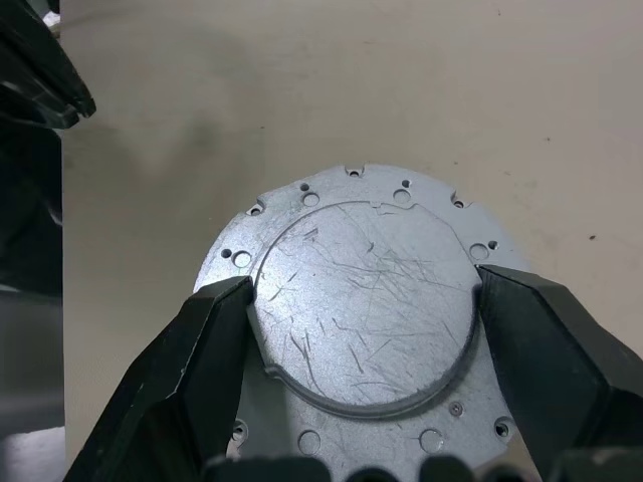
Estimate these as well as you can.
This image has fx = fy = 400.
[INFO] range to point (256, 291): 9.9 centimetres
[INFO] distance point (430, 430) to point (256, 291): 5.1 centimetres
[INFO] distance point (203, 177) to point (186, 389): 11.7 centimetres
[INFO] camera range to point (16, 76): 9.9 centimetres
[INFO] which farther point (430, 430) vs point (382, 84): point (382, 84)
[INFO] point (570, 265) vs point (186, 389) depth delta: 7.5 centimetres
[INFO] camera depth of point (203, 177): 16.4 centimetres
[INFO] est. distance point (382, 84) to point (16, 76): 13.7 centimetres
